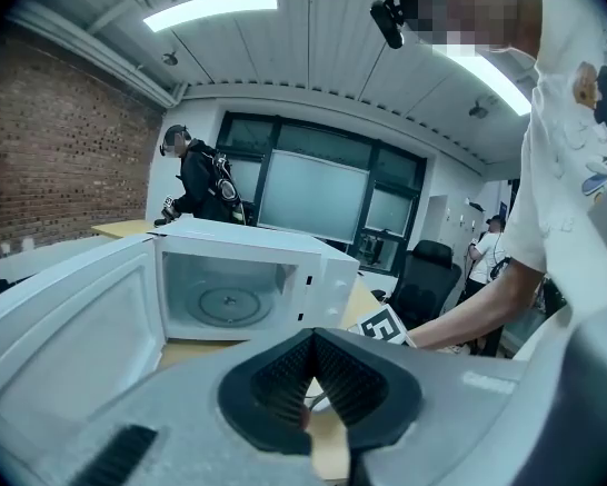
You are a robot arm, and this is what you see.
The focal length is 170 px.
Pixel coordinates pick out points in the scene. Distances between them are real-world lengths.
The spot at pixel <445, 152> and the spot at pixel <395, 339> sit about 11.0 ft from each other.
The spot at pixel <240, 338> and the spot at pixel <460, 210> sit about 9.5 ft from each other.
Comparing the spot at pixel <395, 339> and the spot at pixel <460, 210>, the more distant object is the spot at pixel <460, 210>.
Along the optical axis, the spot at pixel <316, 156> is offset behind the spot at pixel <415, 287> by 4.4 ft.
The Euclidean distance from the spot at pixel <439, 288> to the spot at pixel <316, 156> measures 8.1 ft.
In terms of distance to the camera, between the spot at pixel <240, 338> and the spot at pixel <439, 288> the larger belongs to the spot at pixel <439, 288>.
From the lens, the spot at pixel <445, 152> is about 6.9 ft away.
